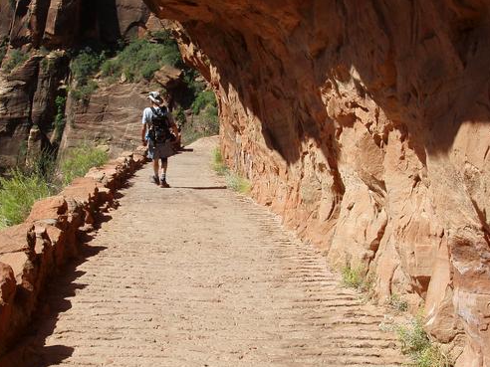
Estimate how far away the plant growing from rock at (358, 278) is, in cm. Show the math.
Opposite edges: (342, 278), (370, 278)
Real span ≈ 24.8 cm
Apparent span = 370 − 342 = 28 px
Focal length ≈ 630 px
Depth = focal length × real span / apparent span = 630 × 24.8 / 28 = 558.0 cm
